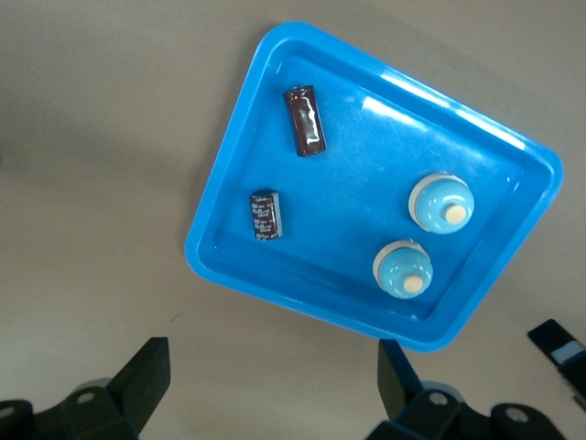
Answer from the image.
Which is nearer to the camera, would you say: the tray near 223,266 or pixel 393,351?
pixel 393,351
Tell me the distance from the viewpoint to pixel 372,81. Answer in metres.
0.324
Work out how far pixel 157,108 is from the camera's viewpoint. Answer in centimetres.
33.9
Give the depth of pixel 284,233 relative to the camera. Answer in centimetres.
39.1
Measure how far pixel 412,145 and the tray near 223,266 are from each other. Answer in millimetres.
235
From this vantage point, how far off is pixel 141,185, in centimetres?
36.4
